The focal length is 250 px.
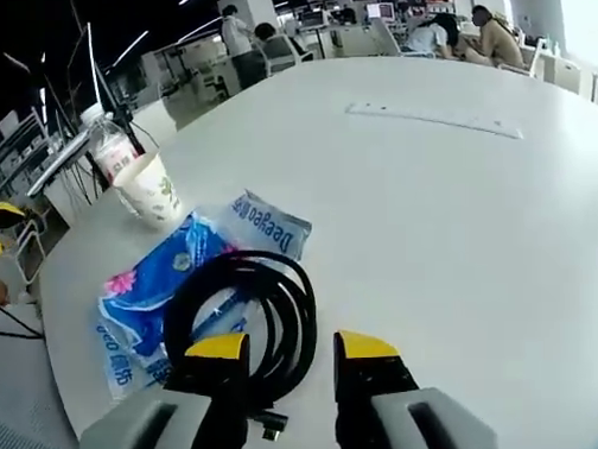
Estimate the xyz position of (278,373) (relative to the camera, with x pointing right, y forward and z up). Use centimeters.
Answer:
(-1.1, 12.7, -8.7)

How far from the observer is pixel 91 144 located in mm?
226

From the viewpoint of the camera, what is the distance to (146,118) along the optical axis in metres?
1.609

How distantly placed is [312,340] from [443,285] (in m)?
0.096

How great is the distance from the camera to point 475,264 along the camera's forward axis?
0.151 metres

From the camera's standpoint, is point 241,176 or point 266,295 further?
point 241,176

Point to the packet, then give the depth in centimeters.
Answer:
(161, 284), 18.3 centimeters

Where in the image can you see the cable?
(303, 301)

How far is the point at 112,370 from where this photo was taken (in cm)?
13.0

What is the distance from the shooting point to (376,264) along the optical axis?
17.7 cm

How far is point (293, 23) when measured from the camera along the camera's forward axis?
9.159ft

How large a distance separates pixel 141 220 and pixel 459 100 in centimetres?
57.2

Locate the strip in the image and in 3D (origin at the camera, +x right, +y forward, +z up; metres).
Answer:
(434,120), at (0.205, 0.313, 0.153)

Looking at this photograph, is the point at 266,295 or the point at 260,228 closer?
the point at 266,295

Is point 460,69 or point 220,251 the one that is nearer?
point 220,251

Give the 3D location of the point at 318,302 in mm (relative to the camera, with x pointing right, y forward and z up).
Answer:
(14, 167, -53)

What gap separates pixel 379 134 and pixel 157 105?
2.031m

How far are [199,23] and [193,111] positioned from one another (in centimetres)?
193.9

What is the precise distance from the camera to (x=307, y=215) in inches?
9.10

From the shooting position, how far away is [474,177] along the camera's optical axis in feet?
0.697
